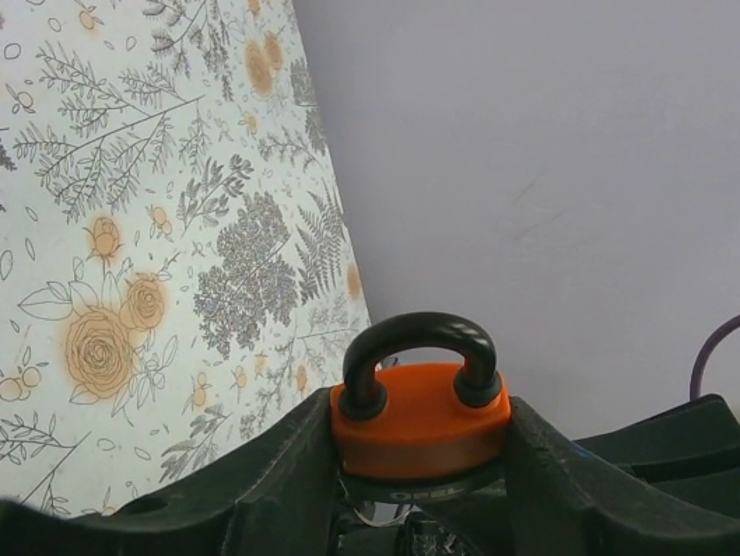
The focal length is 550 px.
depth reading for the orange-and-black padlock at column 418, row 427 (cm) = 12.1
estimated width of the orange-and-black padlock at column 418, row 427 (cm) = 4.1
